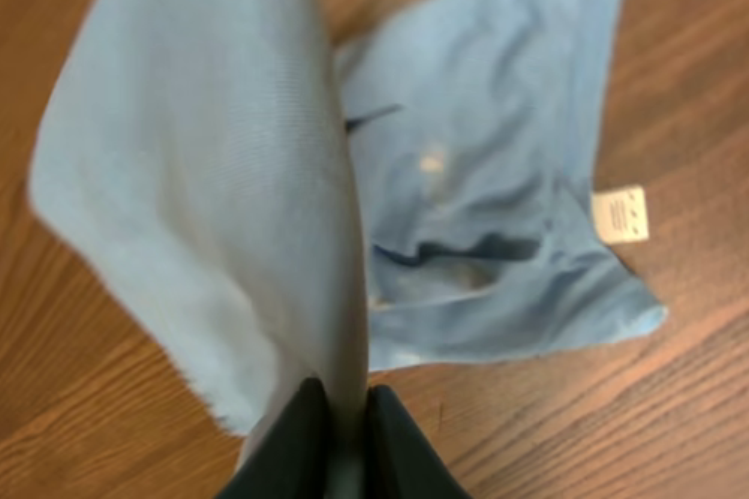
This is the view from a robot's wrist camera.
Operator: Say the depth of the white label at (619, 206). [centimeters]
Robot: 23
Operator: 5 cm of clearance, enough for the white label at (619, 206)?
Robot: yes
